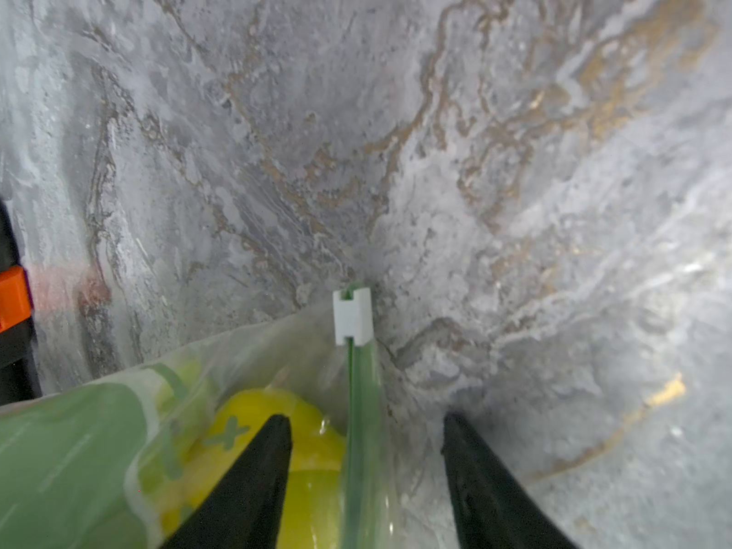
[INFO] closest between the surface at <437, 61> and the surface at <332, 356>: surface at <437, 61>
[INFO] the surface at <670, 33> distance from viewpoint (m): 0.052
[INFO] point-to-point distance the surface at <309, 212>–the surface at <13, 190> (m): 0.217
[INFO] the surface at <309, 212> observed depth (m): 0.097
